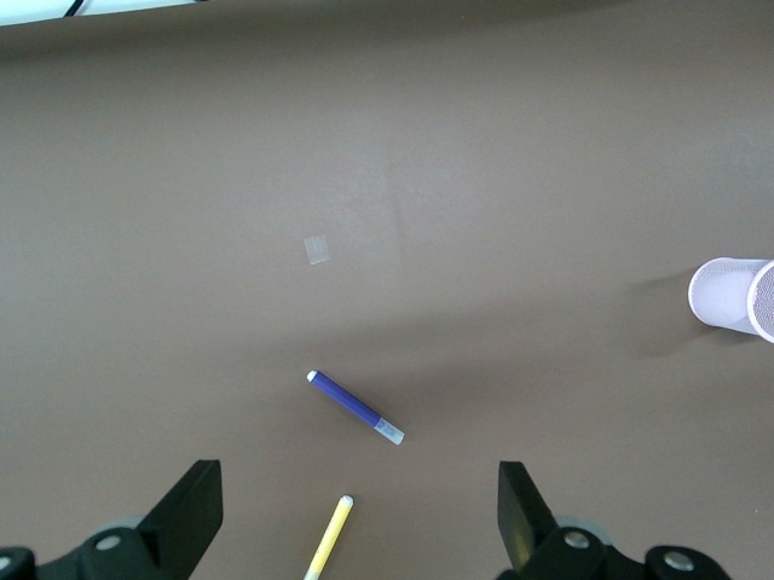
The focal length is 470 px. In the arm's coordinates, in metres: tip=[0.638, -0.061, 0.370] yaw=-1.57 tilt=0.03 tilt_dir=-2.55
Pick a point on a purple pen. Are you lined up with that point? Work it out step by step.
Purple pen: at (353, 407)
Spot straight below the gripper: (376, 313)
Gap right in the image ≈ -0.029 m
Gap up in the image ≈ -0.108 m
Image right, in the arm's axes = (cos(yaw), sin(yaw)) = (cos(-1.57), sin(-1.57)) = (0.001, -1.000)
Image up, in the arm's axes = (-sin(yaw), cos(yaw)) = (1.000, 0.001)
Move = gap right × image right + gap up × image up = -0.029 × (0.001, -1.000) + (-0.108) × (1.000, 0.001) = (-0.108, 0.029) m
New position = tip + move = (0.638, -0.061) + (-0.108, 0.029) = (0.530, -0.032) m
Distance to move = √((-0.108)² + 0.029²) = 0.112 m
Lined up (within 0.02 m)? 0.112 ≥ 0.02, so no
